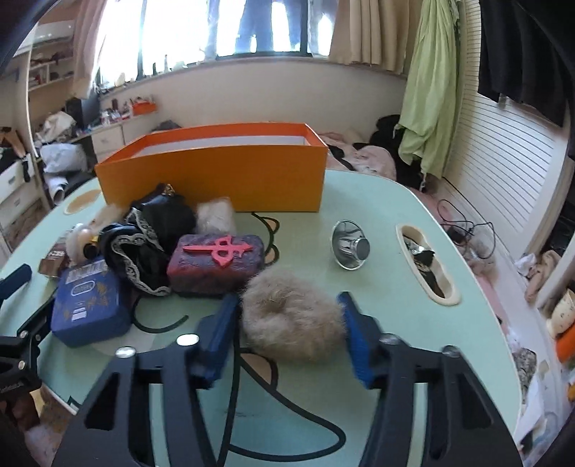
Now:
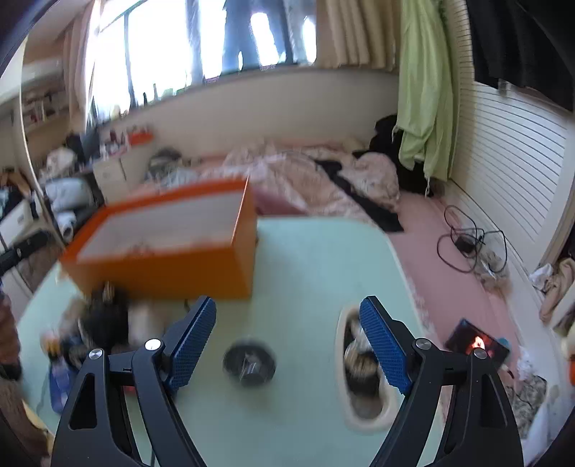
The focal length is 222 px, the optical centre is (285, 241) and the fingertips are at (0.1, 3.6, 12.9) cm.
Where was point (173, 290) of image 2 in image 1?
[240, 201]
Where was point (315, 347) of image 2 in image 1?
[384, 247]
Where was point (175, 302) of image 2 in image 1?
[242, 213]
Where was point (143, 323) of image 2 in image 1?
[225, 212]
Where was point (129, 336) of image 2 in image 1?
[199, 228]
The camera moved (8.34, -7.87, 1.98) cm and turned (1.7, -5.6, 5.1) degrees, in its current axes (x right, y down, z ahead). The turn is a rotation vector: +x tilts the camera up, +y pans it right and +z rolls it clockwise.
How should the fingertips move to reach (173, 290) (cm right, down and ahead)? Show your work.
Same point in image 1: (240, 201)
Lens distortion: too large to triangulate
Depth ≈ 17.7 cm
Right of the camera ≈ -10.0 cm
Down from the camera ≈ 4.3 cm
Offset = (right, down, depth) - fingertips = (-10.0, 4.3, 17.7) - (0.1, 3.6, 12.9) = (-10.1, 0.7, 4.8) cm
Between the fingers? no
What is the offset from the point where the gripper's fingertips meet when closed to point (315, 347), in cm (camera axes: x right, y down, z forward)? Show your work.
Same point in image 1: (384, 247)
Lens distortion: too large to triangulate
Depth ≈ 15.2 cm
Right of the camera ≈ 2.2 cm
Down from the camera ≈ 7.9 cm
Offset = (right, down, depth) - fingertips = (2.2, 7.9, 15.2) - (0.1, 3.6, 12.9) = (2.1, 4.3, 2.3) cm
Between the fingers? no
